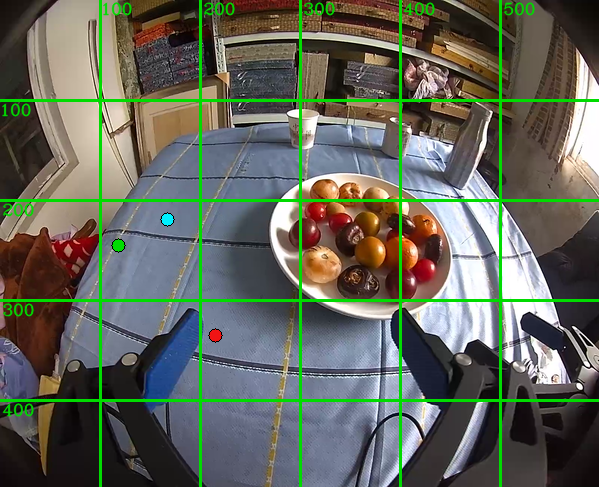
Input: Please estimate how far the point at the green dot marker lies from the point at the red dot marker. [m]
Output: Straight line: 0.245 m.
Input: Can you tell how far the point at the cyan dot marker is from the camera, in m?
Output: I'd say 0.349 m.
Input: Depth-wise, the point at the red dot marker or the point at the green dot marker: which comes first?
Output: The point at the red dot marker is in front.
